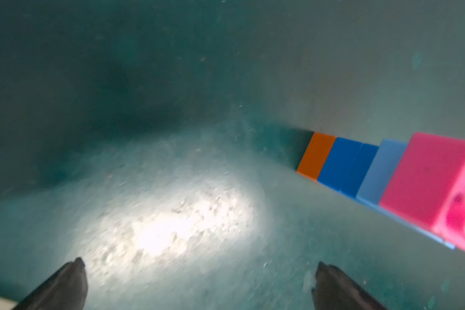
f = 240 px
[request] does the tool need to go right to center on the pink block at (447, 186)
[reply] yep
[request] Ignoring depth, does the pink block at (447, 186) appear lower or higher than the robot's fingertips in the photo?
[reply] higher
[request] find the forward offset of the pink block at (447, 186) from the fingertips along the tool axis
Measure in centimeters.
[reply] 0.6 cm
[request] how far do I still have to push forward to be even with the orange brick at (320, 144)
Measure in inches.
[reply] 3.4 in
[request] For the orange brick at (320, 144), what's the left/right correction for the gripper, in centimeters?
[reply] right by 8.2 cm
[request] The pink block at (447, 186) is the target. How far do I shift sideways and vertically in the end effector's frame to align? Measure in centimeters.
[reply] right by 8.5 cm; up by 3.8 cm
